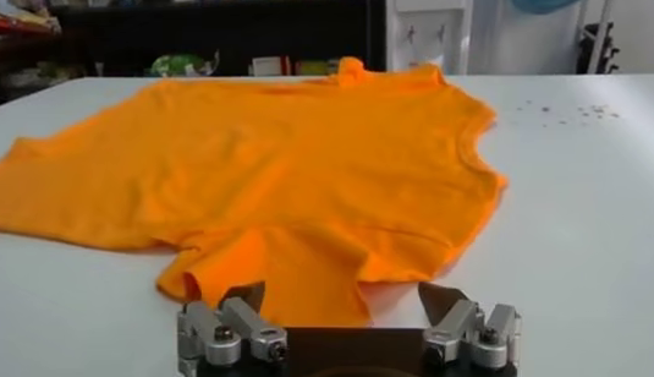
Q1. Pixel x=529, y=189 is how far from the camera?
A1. 0.344 meters, roughly.

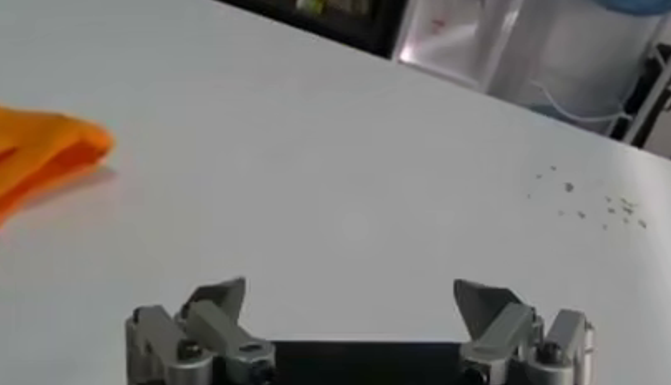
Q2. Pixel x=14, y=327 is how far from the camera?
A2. 0.283 meters, roughly.

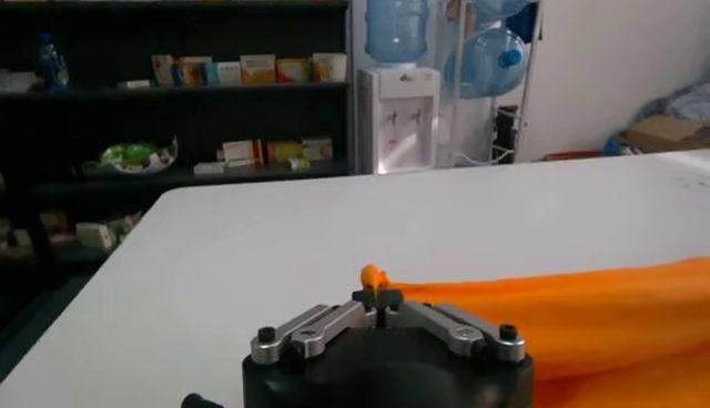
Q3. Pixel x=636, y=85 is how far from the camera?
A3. 2.080 meters, roughly.

